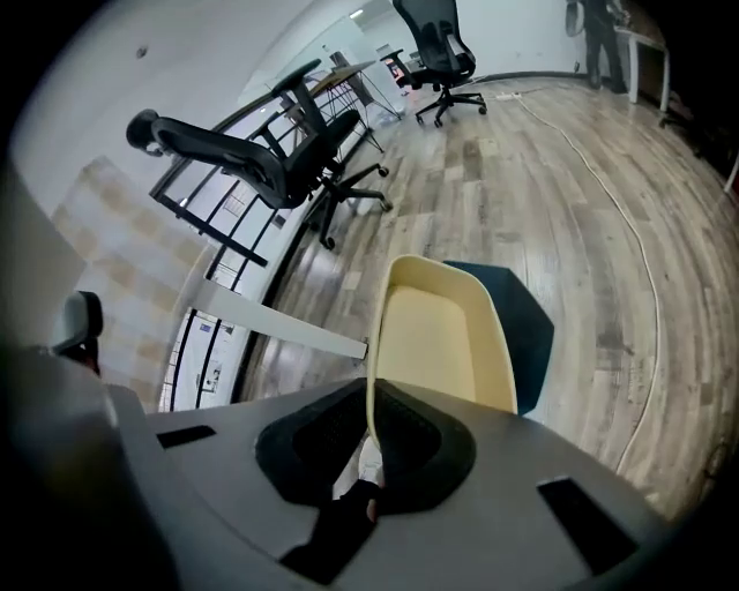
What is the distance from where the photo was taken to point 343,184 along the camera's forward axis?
955 millimetres

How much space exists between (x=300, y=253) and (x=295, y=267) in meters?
0.110

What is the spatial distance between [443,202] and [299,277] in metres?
0.885

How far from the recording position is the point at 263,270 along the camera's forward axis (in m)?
1.150

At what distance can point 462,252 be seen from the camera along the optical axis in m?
0.537

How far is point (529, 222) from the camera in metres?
0.443

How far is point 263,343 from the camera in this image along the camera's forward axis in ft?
3.079

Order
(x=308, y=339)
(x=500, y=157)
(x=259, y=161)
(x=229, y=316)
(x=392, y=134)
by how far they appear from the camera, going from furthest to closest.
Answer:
(x=392, y=134) → (x=500, y=157) → (x=259, y=161) → (x=308, y=339) → (x=229, y=316)

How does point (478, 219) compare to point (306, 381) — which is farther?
point (306, 381)

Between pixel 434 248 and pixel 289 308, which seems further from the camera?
pixel 289 308

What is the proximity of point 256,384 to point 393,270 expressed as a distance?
3.668 ft

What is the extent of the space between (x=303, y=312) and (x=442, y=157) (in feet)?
3.808

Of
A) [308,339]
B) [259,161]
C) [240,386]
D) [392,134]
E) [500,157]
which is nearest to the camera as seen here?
[308,339]

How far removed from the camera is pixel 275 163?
1.697ft

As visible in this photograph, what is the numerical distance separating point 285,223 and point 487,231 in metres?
1.478

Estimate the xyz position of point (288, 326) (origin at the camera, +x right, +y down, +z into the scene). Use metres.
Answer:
(-0.180, 0.072, 0.341)

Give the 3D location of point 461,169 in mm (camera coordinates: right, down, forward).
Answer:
(434, -608, 703)

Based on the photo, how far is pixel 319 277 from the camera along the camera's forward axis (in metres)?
0.904

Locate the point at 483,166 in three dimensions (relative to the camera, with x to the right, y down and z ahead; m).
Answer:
(0.518, -0.592, 0.637)

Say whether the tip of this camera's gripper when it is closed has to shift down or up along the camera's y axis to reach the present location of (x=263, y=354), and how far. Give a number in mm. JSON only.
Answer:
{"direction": "down", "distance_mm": 321}

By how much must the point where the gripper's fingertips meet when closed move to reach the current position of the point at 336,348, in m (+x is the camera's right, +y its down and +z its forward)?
(-0.095, 0.102, 0.354)

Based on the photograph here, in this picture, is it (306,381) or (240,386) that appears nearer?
(306,381)

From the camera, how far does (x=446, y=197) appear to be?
672 mm

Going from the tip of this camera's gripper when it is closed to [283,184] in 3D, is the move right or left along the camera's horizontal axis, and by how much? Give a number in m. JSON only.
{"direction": "left", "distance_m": 0.355}

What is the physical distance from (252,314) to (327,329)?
1.493 ft

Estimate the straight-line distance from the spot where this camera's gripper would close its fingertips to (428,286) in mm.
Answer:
107

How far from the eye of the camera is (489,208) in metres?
0.545
